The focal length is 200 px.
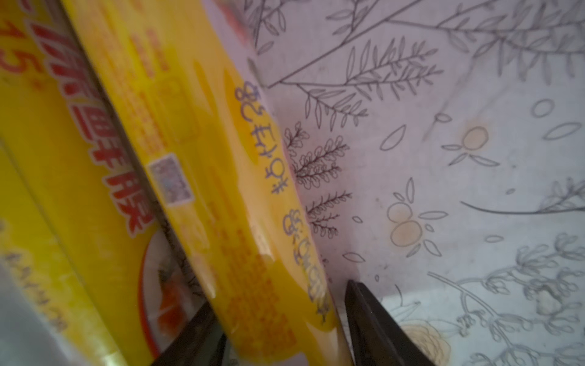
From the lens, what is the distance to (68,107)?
0.07 m

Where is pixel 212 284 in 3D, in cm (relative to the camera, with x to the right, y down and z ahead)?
(-2.4, 3.1, 6.5)

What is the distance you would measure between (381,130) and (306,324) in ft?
0.23

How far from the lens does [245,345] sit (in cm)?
6.8

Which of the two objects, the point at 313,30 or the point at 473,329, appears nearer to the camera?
the point at 313,30

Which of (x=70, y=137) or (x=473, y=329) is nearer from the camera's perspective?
(x=70, y=137)

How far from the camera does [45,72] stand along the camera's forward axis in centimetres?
6.2

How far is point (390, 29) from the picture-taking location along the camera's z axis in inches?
2.77

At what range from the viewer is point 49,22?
66 mm

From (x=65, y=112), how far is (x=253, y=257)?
0.07m

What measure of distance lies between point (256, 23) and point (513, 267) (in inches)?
5.54

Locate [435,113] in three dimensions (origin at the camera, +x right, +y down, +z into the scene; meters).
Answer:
(0.054, -0.023, 0.076)

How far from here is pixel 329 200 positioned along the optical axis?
0.09 metres

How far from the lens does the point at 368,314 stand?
72 millimetres

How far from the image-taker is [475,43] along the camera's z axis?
6.9 centimetres

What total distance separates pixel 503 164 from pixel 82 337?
0.525 feet

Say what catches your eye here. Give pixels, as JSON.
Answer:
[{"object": "outermost roll", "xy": [221, 190]}]
